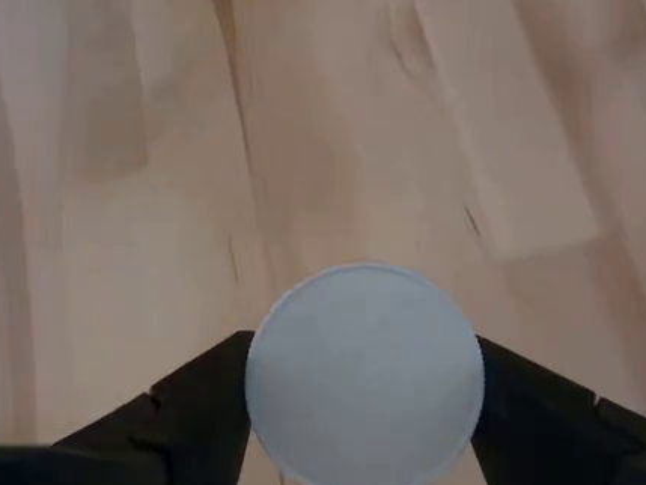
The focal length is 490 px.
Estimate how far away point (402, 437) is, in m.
0.09
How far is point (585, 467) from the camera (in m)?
0.06
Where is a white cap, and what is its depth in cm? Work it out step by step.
Location: (366, 377)
Edges: (246, 383), (482, 383)
Span in the image = 482 - 246 = 236 px
Actual span ≈ 4.4 cm
Distance from the camera = focal length · actual span / span in the image = 490 · 4.4 / 236 = 9.1 cm
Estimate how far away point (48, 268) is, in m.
0.22
